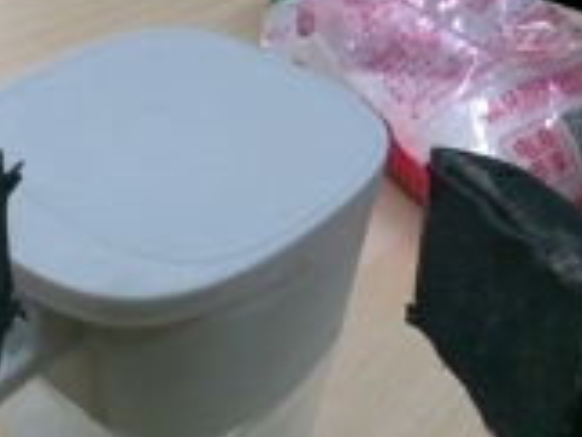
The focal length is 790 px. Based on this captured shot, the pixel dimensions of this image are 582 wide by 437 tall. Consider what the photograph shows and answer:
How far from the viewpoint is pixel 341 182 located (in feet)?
0.488

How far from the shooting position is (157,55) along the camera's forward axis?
176mm

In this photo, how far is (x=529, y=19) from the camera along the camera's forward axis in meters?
0.362

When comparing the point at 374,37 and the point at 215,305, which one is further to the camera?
the point at 374,37

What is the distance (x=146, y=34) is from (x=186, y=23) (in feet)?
0.921

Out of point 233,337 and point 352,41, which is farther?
point 352,41

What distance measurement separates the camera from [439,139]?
0.316 metres

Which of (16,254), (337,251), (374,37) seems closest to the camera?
(16,254)

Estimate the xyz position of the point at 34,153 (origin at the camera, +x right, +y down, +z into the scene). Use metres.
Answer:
(-0.048, -0.012, 0.142)

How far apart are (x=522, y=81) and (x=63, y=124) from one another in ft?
0.720

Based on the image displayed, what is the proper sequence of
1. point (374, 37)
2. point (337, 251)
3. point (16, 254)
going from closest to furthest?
point (16, 254), point (337, 251), point (374, 37)

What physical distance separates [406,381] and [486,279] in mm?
185

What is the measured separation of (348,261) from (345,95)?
36 mm

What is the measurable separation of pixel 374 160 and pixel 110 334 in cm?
6.0

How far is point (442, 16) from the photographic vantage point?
1.160 feet

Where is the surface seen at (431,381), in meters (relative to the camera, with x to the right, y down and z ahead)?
(0.044, 0.052, 0.270)

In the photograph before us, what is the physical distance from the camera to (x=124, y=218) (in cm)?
13.3

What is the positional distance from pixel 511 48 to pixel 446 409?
0.519 feet

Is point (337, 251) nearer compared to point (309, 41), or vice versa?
point (337, 251)

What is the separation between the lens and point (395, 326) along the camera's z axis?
0.287m

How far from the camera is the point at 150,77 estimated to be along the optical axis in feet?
0.552

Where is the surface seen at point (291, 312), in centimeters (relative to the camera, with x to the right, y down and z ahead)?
(-0.1, 1.7, 15.0)

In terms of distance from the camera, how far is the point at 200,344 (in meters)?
0.138
